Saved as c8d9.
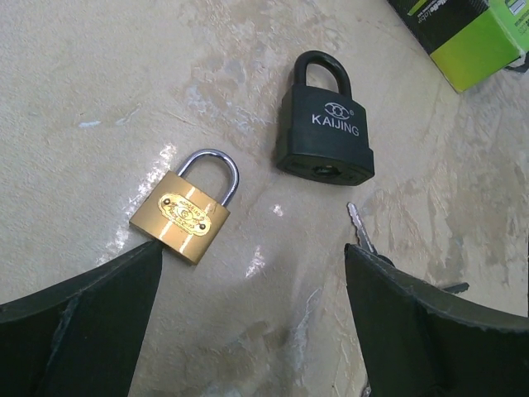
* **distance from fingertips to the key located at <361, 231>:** 8.3 centimetres
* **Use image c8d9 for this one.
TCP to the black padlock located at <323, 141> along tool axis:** 5.9 centimetres
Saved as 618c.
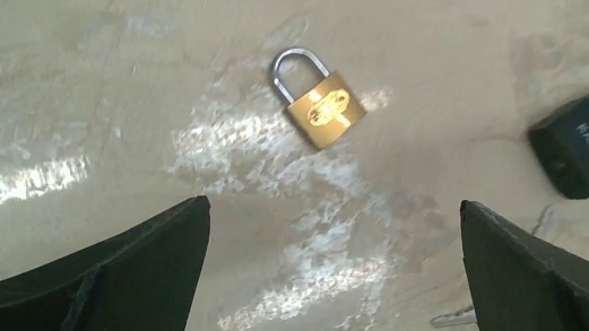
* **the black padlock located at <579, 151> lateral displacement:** right: 15.4 centimetres
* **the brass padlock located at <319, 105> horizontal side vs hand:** left
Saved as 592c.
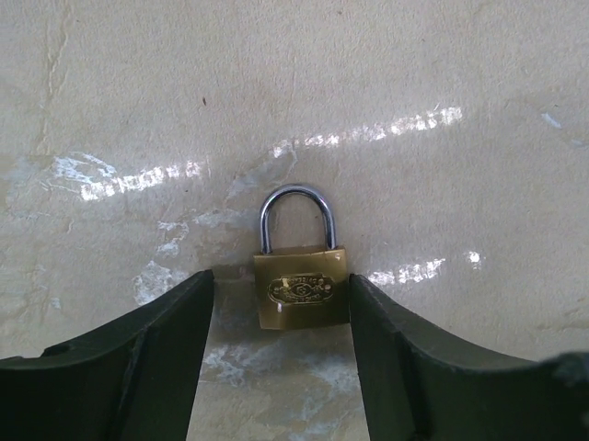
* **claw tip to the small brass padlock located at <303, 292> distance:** 1.1 centimetres
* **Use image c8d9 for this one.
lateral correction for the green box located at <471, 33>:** right: 16.8 centimetres
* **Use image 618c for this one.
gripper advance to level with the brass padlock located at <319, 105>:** 9.7 centimetres
